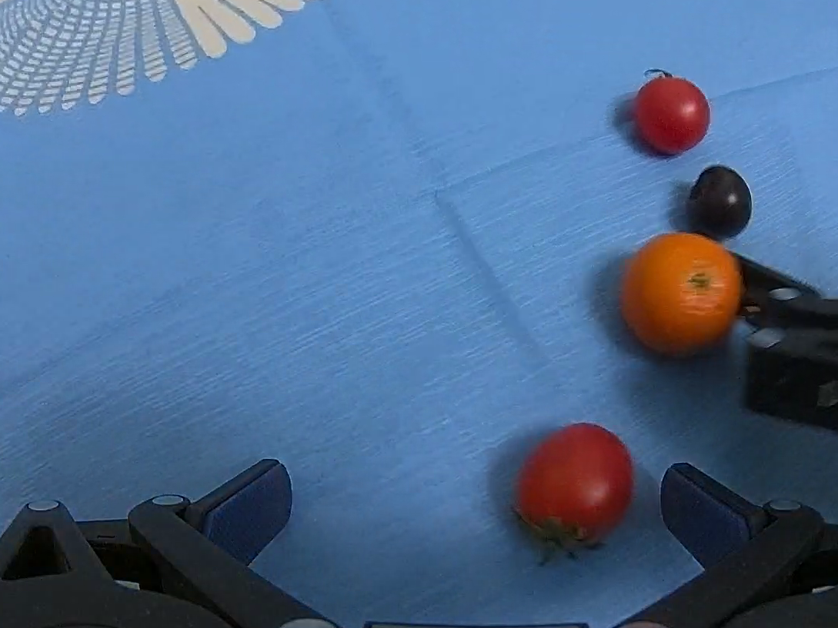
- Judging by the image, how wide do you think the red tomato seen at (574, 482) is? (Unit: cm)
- about 3.3 cm
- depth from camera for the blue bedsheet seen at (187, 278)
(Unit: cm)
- about 16.5 cm
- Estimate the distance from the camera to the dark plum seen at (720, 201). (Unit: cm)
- about 18.1 cm
